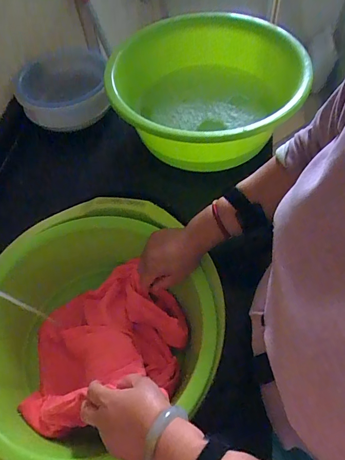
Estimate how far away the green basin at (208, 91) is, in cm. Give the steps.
Edges: (104, 86), (312, 86)
Physical size ≈ 40.5 cm
Size in pixels = 312 - 104 = 208 px
Focal length ≈ 350 px
Depth = focal length · physical size / size in pixels = 350 · 40.5 / 208 = 68.1 cm
